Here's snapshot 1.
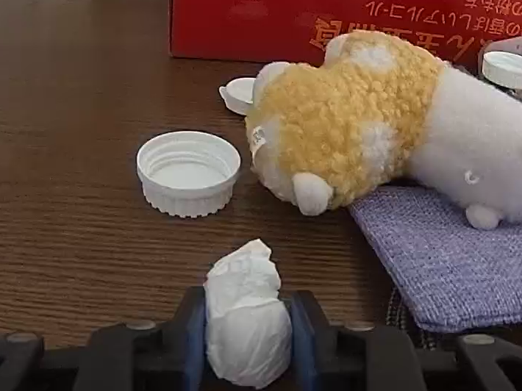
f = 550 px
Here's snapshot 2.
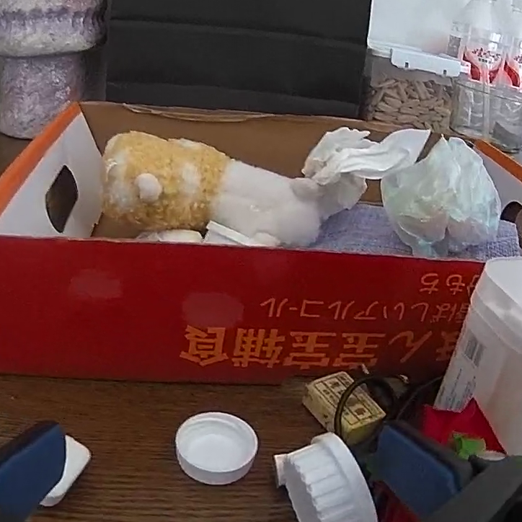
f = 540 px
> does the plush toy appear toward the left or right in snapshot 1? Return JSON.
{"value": "right"}
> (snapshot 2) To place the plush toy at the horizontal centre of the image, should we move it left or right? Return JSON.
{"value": "right"}
